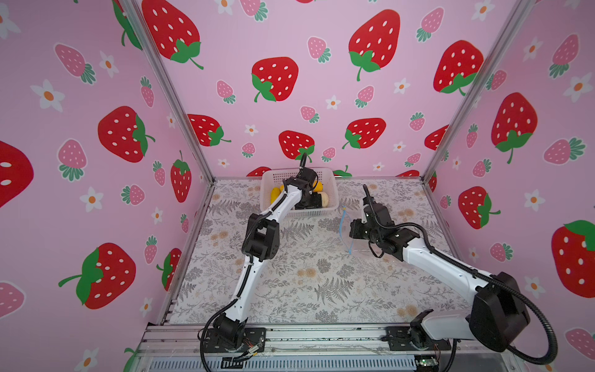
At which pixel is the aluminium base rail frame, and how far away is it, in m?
(164, 347), 0.744 m
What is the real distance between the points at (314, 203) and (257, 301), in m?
0.441
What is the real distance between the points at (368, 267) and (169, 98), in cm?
104.5
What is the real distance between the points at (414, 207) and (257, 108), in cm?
87.3
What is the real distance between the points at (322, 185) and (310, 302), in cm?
55.9
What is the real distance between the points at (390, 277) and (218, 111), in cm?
99.4
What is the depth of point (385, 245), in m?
0.616
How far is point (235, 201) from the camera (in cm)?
114.6
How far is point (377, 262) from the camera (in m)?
0.936
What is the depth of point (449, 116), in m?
1.007
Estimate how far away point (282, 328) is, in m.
0.792
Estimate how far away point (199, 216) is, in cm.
114.2
